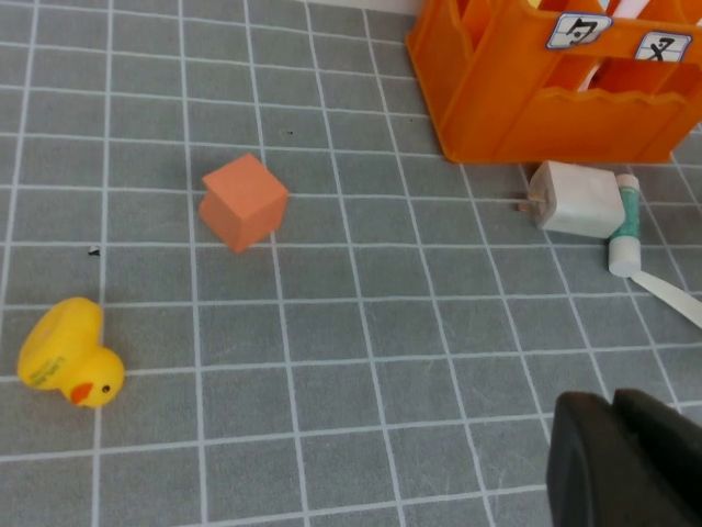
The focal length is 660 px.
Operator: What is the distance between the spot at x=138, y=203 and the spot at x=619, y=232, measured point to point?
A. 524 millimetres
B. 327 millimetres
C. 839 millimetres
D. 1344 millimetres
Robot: B
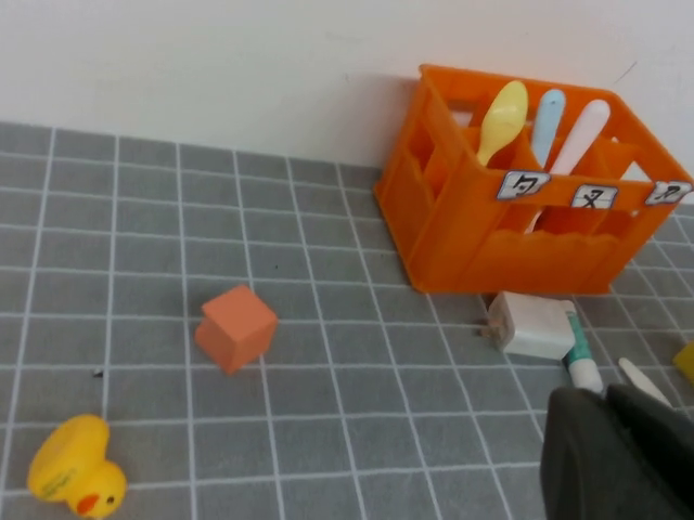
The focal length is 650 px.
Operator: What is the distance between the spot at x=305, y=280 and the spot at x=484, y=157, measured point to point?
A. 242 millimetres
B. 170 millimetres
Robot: B
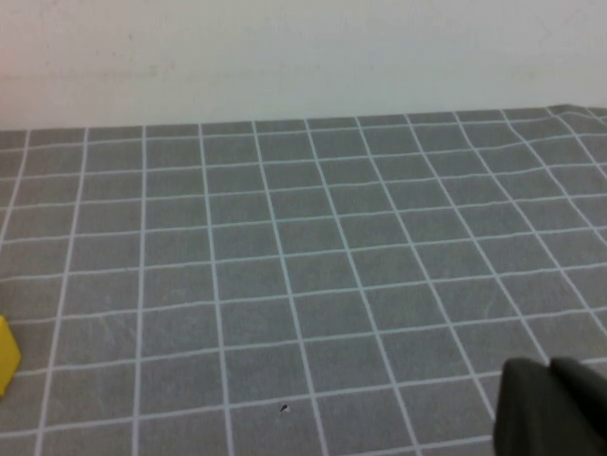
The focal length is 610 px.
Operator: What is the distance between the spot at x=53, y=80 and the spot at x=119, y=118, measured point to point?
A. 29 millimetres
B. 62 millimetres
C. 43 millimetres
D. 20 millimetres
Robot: B
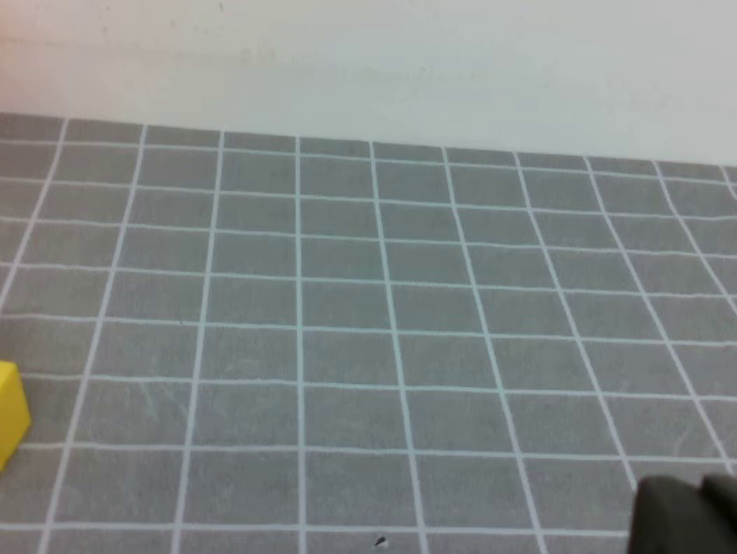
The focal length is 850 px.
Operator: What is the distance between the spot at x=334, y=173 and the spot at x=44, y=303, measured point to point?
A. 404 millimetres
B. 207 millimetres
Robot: B
